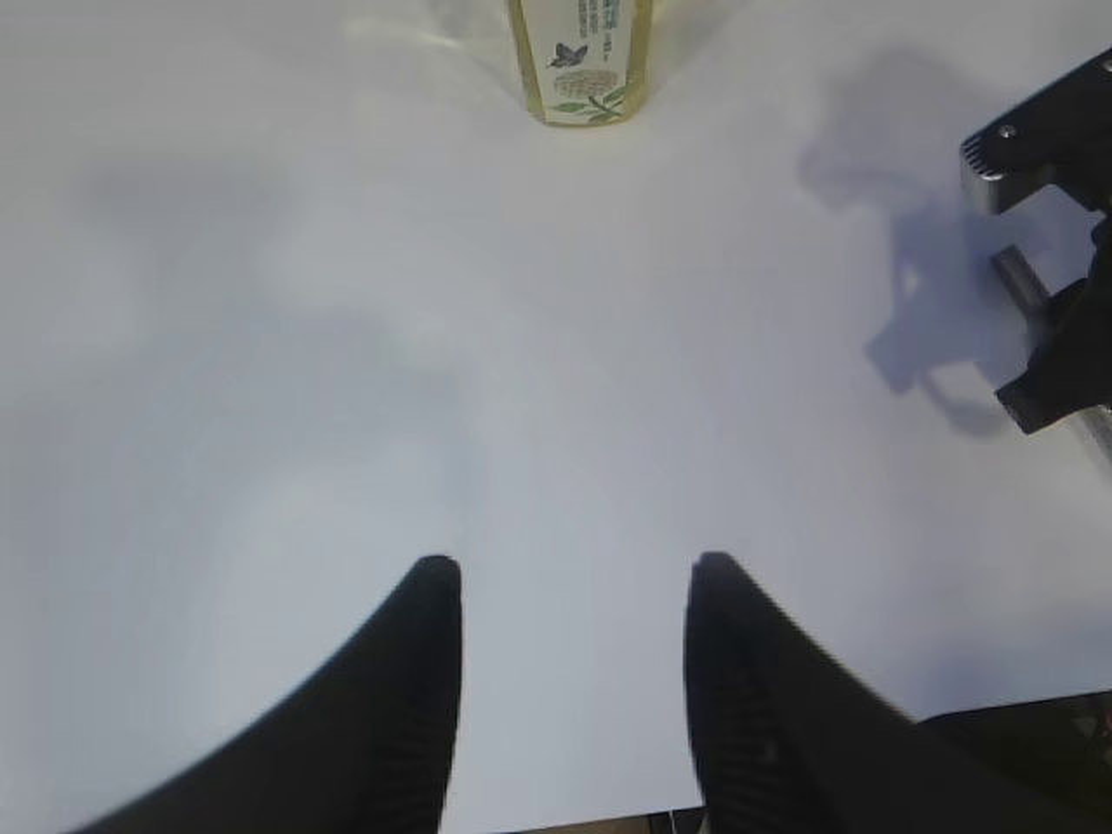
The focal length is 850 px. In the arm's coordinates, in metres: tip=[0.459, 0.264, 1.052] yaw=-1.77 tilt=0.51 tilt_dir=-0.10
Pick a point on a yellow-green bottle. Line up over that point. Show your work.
Yellow-green bottle: pixel (581, 47)
Spot straight below the gripper: (596, 540)
Offset right in the image ≈ -0.007 m
Offset up in the image ≈ 0.203 m
Image right, in the arm's axes = (cos(yaw), sin(yaw)) = (cos(-1.77), sin(-1.77)) = (-0.198, -0.980)
Image up, in the arm's axes = (-sin(yaw), cos(yaw)) = (0.980, -0.198)
Move = offset right × image right + offset up × image up = -0.007 × (-0.198, -0.980) + 0.203 × (0.980, -0.198) = (0.200, -0.033) m
Goal = tip + move = (0.459, 0.264) + (0.200, -0.033) = (0.659, 0.231) m
Distance to move = √(0.200² + (-0.033)²) = 0.203 m
Lined up to begin with (within 0.02 m)? 0.203 ≥ 0.02, so no
